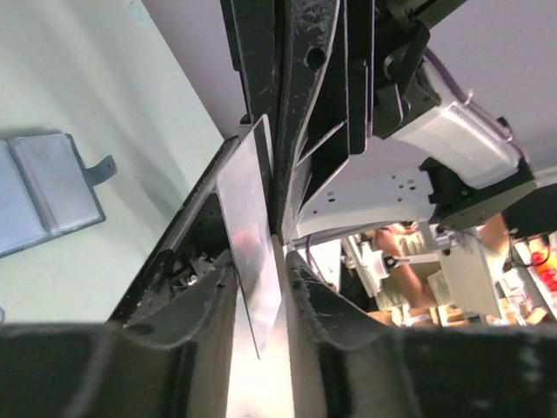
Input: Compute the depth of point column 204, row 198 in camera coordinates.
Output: about 61.5 centimeters
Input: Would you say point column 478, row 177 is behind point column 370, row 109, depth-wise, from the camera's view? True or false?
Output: true
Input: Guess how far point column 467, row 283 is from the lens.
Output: about 106.2 centimeters
